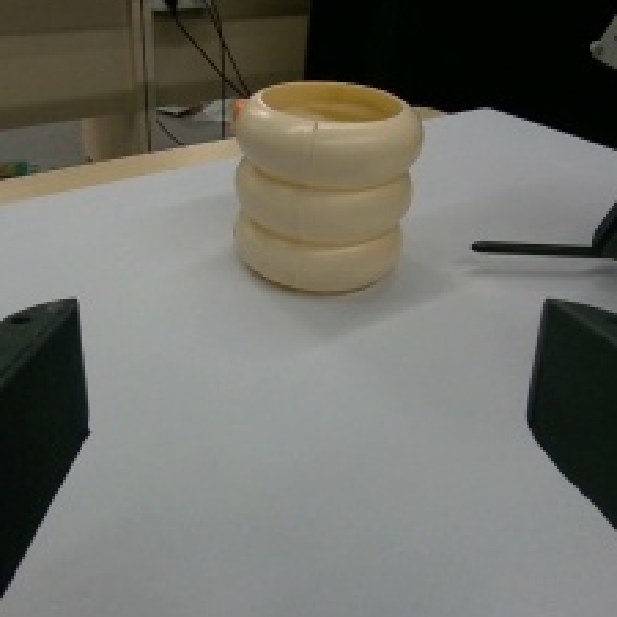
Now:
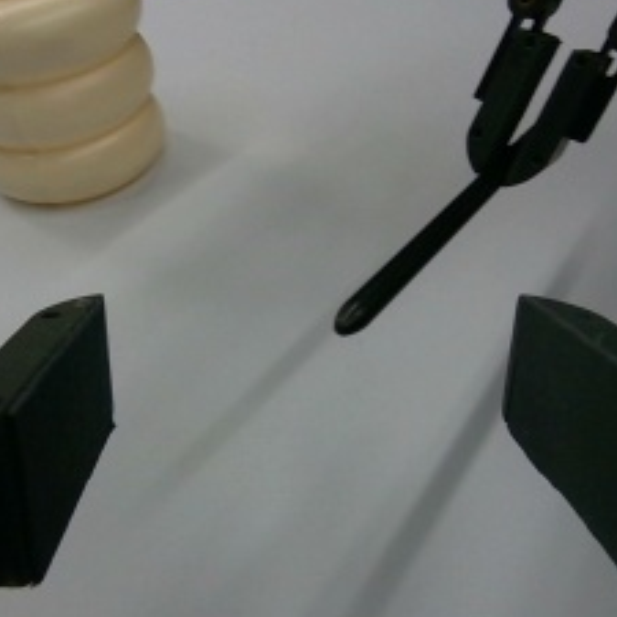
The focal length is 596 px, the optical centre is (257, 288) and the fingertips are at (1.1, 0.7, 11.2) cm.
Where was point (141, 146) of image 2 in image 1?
[378, 261]
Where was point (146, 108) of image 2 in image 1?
[392, 232]
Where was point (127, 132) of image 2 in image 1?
[370, 247]
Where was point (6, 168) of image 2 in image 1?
[262, 248]
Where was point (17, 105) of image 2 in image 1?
[297, 201]
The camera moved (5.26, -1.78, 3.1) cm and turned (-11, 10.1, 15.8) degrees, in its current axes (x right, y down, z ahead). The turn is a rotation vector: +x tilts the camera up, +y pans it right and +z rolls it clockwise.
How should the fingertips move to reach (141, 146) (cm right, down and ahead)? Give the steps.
Match in image 1: (378, 261)
Lens distortion: small
With the camera's turn undone = (378, 261) rotated by (11, -10.1, -15.8) degrees = (246, 128)
Shift in x = 246 - 141 = 105 px
Pixels from centre = 246 - 257 = -11 px
Depth = (focal length * move right - pixels from centre * move ahead) / shift = (596 * 5.26 - (-11) * 3.1) / 105 = (3134.96 - (-34.1)) / 105 = 3169.06 / 105 = 30.2 cm
Right of the camera = (x - centre x) * depth / focal length = (141 - 257) * 30.2 / 596 = -5.9 cm
Down from the camera = (y - centre y) * depth / focal length = (146 - 288) * 30.2 / 596 = -7.2 cm
From the fingertips = (right, down, depth) - fingertips = (-5.9, -7.2, 30.2) - (1.1, 0.7, 11.2) = (-7.0, -7.9, 19.0) cm
Is that point where the fingertips would close? no
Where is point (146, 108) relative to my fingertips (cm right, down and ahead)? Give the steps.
Match in image 1: (392, 232)
Lens distortion: small
With the camera's turn undone = (392, 232) rotated by (11, -10.1, -15.8) degrees = (252, 95)
Shift in x = 252 - 146 = 106 px
Pixels from centre = 252 - 257 = -5 px
Depth = (focal length * move right - pixels from centre * move ahead) / shift = (596 * 5.26 - (-5) * 3.1) / 106 = (3134.96 - (-15.5)) / 106 = 3150.46 / 106 = 29.7 cm
Right of the camera = (x - centre x) * depth / focal length = (146 - 257) * 29.7 / 596 = -5.5 cm
Down from the camera = (y - centre y) * depth / focal length = (108 - 288) * 29.7 / 596 = -9.0 cm
From the fingertips = (right, down, depth) - fingertips = (-5.5, -9.0, 29.7) - (1.1, 0.7, 11.2) = (-6.6, -9.7, 18.5) cm
Is that point where the fingertips would close? no
